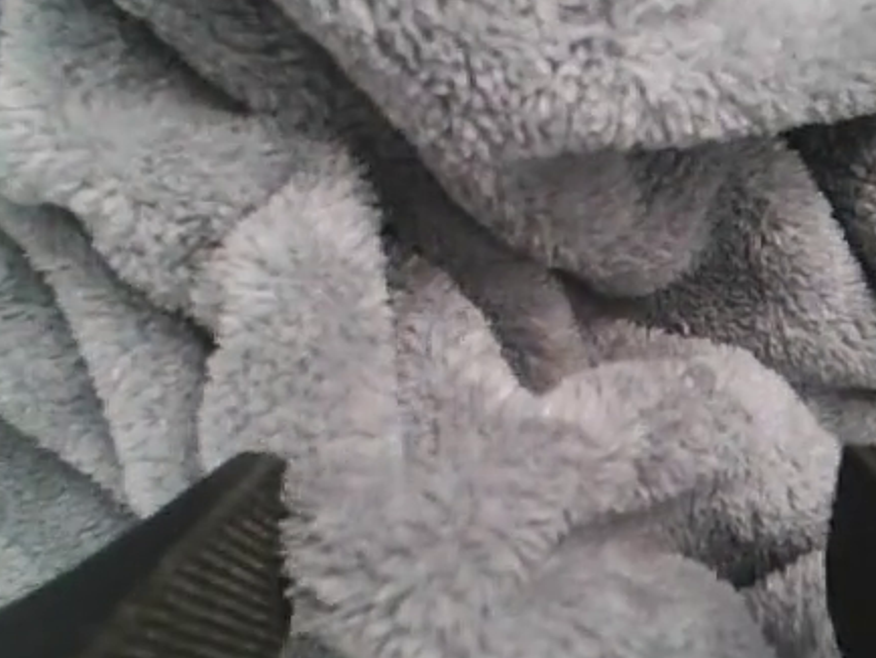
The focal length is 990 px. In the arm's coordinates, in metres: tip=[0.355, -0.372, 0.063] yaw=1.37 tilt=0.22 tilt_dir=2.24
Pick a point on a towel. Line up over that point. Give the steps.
Towel: at (582, 259)
Where the gripper would land: (569, 561)
Gap right in the picture: about 0.009 m
Gap up in the picture: about 0.030 m
Picture right, in the arm's axes = (cos(yaw), sin(yaw)) = (cos(1.37), sin(1.37)) = (0.199, 0.980)
Picture up, in the arm's axes = (-sin(yaw), cos(yaw)) = (-0.980, 0.199)
Move = gap right * picture right + gap up * picture up = 0.009 * (0.199, 0.980) + 0.030 * (-0.980, 0.199) = (-0.028, 0.015) m
Goal = tip + move = (0.355, -0.372) + (-0.028, 0.015) = (0.327, -0.357) m
Distance to move = sqrt((-0.028)^2 + 0.015^2) = 0.032 m
Already lined up (within 0.02 m)? 0.032 >= 0.02, so no
